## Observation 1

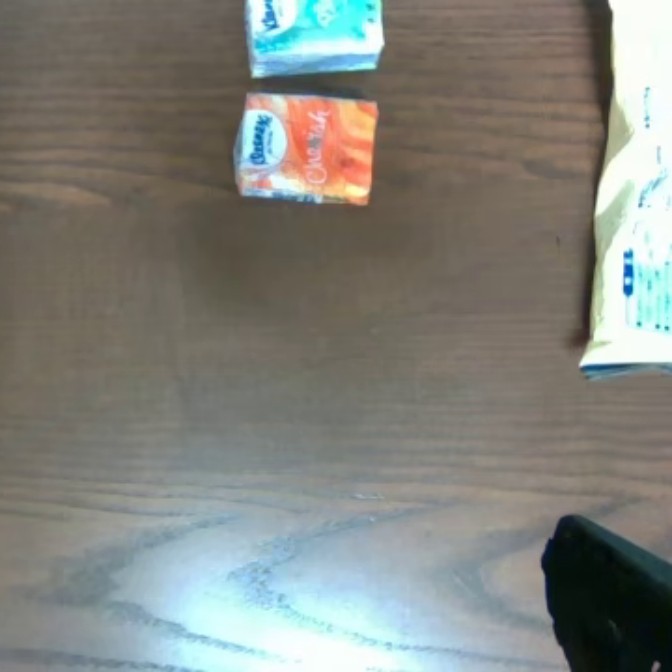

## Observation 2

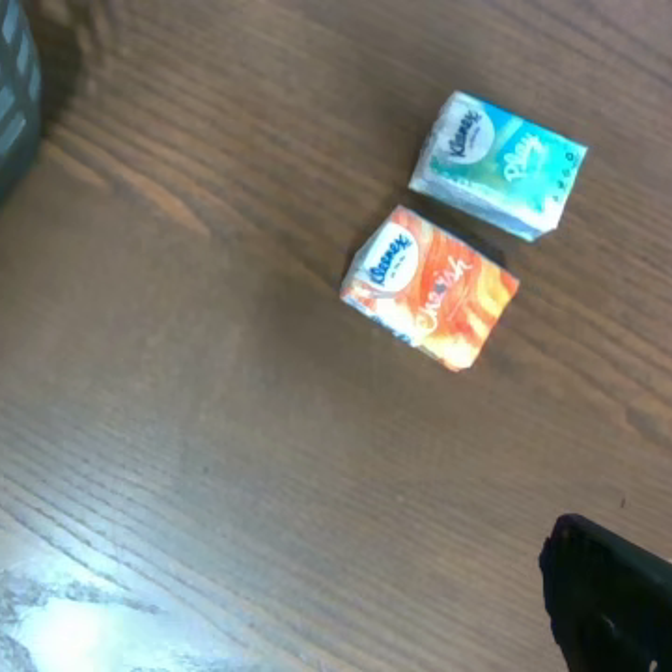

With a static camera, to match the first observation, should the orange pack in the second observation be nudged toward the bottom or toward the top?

toward the top

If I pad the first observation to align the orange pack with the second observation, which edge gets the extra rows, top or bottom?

top

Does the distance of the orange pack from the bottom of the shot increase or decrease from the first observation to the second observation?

decrease

